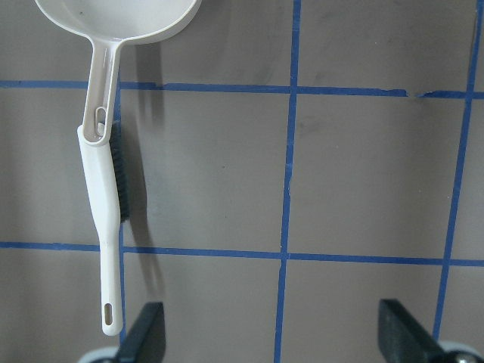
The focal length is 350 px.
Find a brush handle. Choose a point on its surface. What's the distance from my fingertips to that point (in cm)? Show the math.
Where the fingertips would meet: pixel (270, 310), depth ≈ 16.0 cm
Brush handle: pixel (96, 156), depth ≈ 44.8 cm
Ahead = object depth − fingertip depth = 44.8 − 16.0 = 28.8 cm
Right of the fingertips ≈ -20.3 cm
Down from the fingertips ≈ -8.9 cm
Straight-line distance = √(ahead² + right² + down²) = √(28.8² + (-20.3)² + (-8.9)²) = 36.3 cm
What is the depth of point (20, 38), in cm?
47.6
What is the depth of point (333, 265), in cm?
51.6
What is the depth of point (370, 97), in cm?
47.4
